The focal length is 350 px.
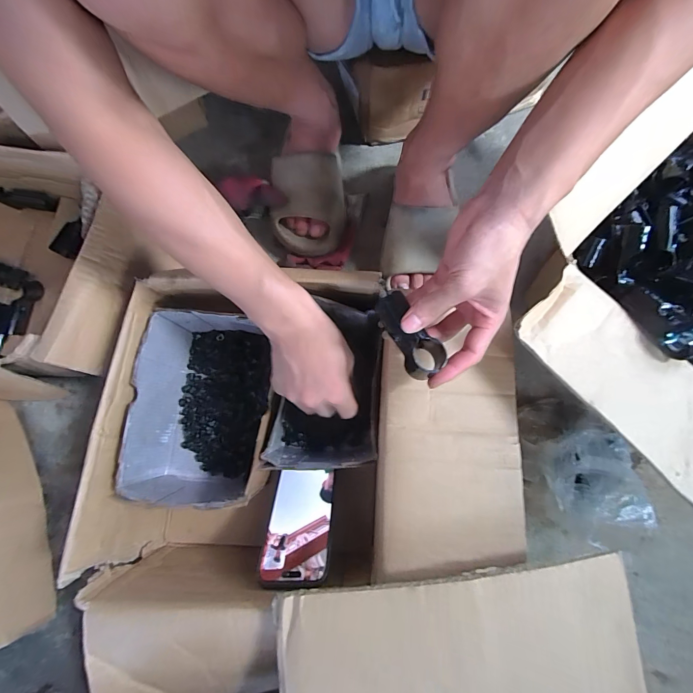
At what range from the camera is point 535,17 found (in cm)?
21.9

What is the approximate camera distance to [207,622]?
1.106 feet

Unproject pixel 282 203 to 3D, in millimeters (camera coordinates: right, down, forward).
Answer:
(-92, -212, 513)

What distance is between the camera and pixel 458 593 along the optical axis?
29.4cm

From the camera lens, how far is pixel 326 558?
0.372 meters

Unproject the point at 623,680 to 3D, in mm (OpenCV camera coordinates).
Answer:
(230, 275, 291)

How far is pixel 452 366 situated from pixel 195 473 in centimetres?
37.0

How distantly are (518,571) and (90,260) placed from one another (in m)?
0.549

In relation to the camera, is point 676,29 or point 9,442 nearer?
point 676,29

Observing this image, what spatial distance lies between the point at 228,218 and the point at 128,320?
0.178 metres

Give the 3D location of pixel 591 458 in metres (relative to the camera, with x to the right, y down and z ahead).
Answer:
(0.260, 0.117, 0.362)

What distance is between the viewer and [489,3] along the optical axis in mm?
229

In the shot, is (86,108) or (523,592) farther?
(523,592)

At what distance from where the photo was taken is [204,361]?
0.506 metres

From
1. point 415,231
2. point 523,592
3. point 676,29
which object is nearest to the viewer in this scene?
point 676,29

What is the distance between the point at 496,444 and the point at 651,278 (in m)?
0.247

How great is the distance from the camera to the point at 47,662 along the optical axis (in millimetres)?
468

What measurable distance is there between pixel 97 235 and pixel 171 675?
468 mm

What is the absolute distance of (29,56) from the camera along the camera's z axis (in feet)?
0.755

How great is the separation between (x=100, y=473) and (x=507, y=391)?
1.426 ft

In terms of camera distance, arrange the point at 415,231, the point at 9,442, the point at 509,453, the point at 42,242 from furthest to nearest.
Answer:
the point at 42,242 > the point at 9,442 > the point at 415,231 > the point at 509,453

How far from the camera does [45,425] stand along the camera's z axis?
0.531 metres
